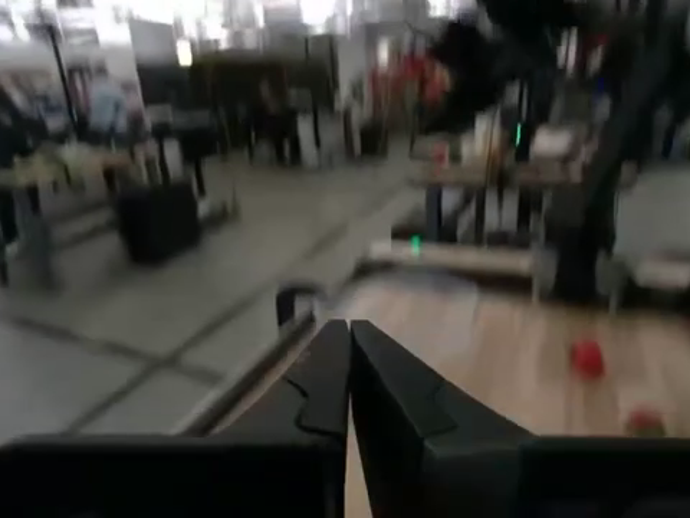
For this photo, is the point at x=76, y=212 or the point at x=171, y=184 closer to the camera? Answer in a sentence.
Weighing the point at x=76, y=212 against the point at x=171, y=184 for camera distance, the nearer is the point at x=171, y=184.
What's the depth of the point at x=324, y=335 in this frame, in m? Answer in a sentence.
The point at x=324, y=335 has a depth from the camera of 0.10 m.
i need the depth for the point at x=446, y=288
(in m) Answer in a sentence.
The point at x=446, y=288 is at a depth of 0.82 m.
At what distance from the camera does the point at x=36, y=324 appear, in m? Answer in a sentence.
The point at x=36, y=324 has a depth from the camera of 2.75 m.
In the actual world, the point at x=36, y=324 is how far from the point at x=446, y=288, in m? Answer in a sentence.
The estimated distance from the point at x=446, y=288 to the point at x=36, y=324 is 2.86 m.
